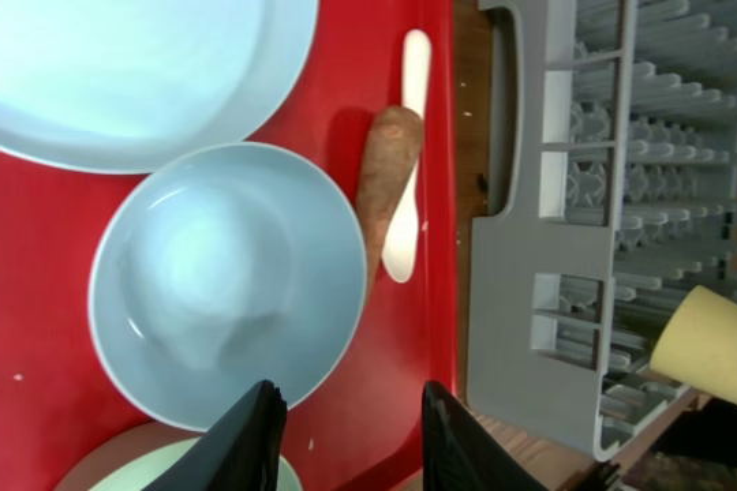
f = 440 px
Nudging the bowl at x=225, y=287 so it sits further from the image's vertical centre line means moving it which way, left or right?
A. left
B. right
A

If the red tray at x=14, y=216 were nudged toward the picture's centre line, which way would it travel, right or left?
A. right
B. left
A

